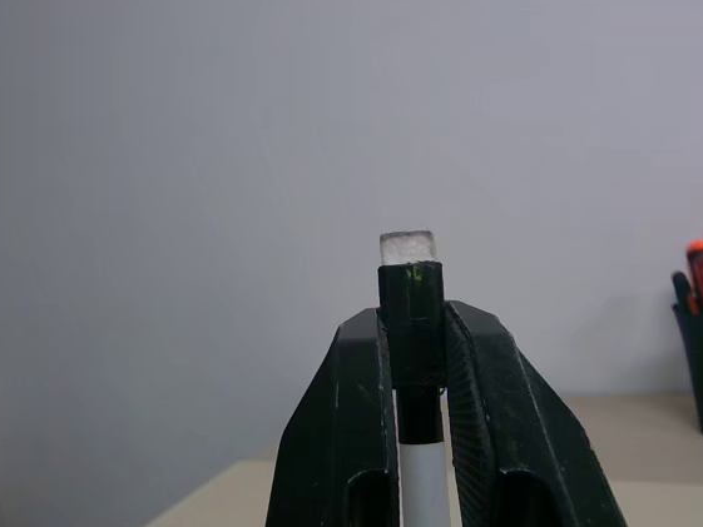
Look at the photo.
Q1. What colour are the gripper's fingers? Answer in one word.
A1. Black

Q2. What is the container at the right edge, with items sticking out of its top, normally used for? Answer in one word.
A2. Storage

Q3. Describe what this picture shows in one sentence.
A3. A gripper holds an upright marker with a pale tip in front of a plain wall, with a light surface behind it and part of a container holding some items at the right edge.

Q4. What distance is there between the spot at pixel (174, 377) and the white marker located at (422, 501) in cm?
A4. 77.9cm

